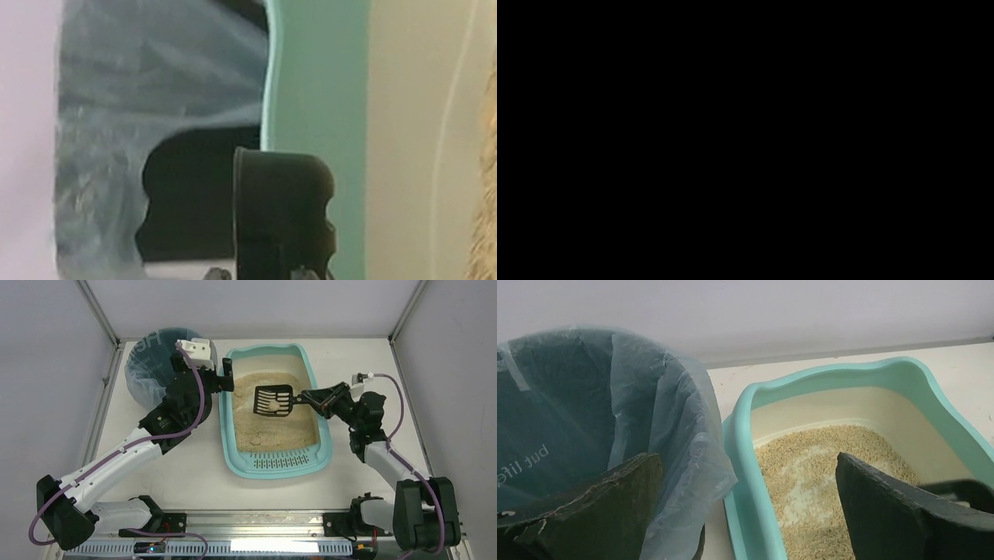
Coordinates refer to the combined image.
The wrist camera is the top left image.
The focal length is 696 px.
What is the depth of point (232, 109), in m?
0.404
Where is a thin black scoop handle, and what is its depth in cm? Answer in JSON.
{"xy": [279, 205], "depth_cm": 17.8}
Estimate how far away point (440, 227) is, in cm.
41.1
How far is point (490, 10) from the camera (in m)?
0.421
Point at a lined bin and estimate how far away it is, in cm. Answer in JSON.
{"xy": [127, 71], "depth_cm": 39.5}
